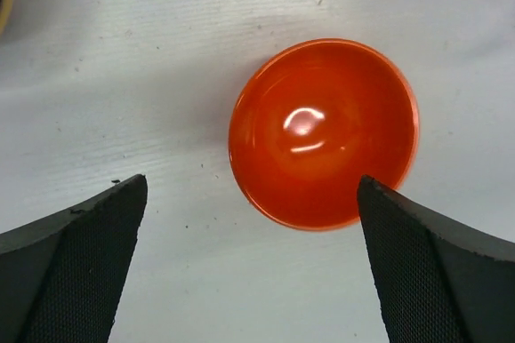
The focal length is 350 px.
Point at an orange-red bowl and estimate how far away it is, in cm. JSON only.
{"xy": [325, 116], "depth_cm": 22.8}
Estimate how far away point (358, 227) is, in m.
0.280
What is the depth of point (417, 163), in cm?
27.4
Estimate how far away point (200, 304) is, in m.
0.273
